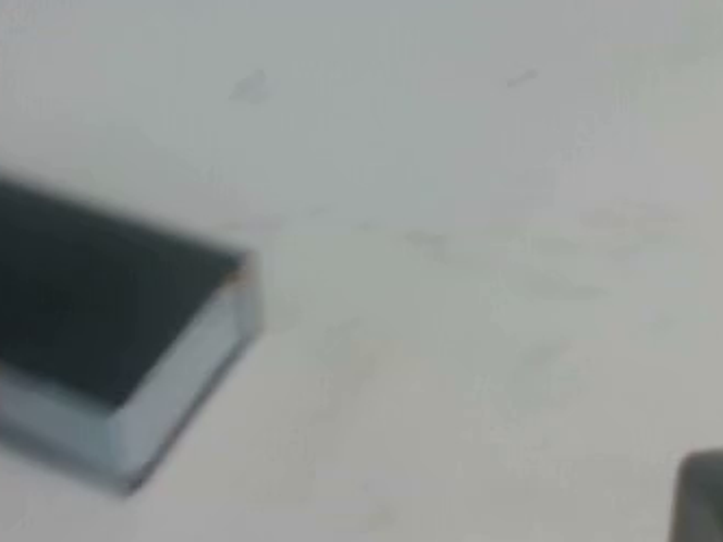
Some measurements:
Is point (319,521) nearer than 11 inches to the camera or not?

no

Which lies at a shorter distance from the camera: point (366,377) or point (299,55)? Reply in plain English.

Point (366,377) is in front.

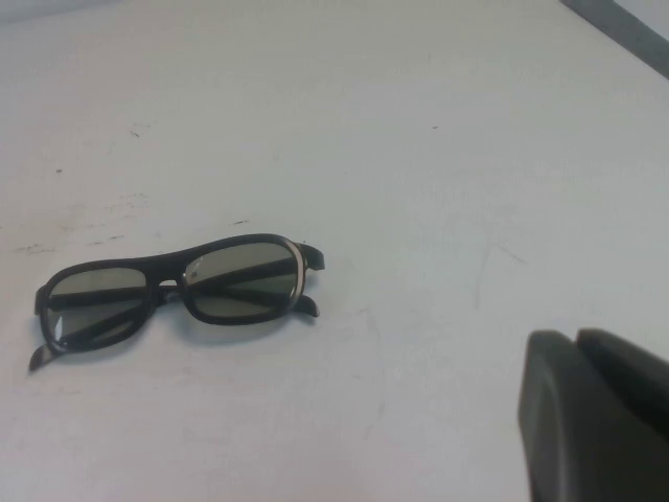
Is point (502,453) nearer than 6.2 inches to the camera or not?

no

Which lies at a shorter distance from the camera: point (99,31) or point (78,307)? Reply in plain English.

Point (78,307) is in front.

